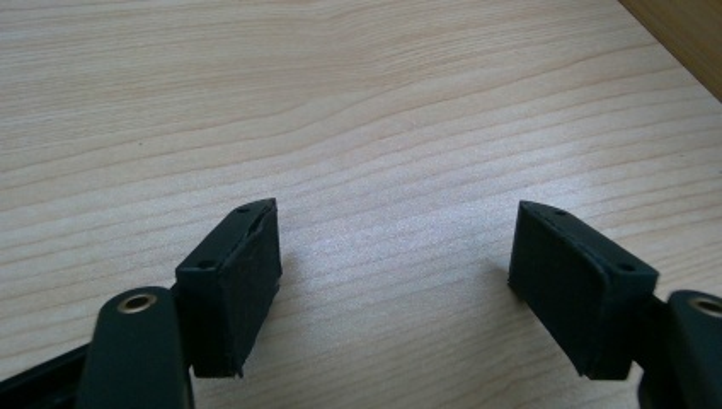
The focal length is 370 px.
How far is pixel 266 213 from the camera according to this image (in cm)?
8.6

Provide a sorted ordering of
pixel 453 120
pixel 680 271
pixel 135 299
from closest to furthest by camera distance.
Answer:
1. pixel 135 299
2. pixel 680 271
3. pixel 453 120

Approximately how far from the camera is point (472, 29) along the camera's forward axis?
0.16 metres

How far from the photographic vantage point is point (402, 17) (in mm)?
165

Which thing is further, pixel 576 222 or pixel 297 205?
pixel 297 205

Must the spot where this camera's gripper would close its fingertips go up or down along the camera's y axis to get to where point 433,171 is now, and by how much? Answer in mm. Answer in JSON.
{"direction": "up", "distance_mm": 19}

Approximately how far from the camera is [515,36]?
0.16 m

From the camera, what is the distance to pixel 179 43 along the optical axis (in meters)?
0.16

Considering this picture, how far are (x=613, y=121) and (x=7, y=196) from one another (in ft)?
0.69

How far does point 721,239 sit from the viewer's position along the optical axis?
0.11 m

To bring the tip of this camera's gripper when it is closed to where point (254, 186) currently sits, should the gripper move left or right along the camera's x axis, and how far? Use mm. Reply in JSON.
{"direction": "left", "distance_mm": 45}

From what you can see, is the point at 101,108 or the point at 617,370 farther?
the point at 101,108

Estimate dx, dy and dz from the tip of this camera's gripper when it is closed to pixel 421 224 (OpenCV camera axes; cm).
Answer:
(0.9, -0.1, 0.1)

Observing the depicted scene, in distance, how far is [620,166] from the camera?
126mm

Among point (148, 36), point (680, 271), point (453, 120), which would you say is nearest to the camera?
point (680, 271)

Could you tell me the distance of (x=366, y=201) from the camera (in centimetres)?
11.9

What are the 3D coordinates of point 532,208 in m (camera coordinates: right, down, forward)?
(0.040, 0.001, 0.086)

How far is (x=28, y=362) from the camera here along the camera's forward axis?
9.5cm

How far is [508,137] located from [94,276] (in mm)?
140

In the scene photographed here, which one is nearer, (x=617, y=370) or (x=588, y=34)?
(x=617, y=370)

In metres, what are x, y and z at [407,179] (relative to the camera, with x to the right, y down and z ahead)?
(0.015, -0.008, 0.123)

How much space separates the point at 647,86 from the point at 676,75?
1.5cm

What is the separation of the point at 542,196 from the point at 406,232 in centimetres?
4.7

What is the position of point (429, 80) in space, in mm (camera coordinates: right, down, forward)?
(27, -49, 145)

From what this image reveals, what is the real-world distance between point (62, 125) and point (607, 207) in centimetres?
19.1

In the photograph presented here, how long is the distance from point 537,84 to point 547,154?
0.113 feet

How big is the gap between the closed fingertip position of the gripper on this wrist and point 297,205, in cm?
3.1
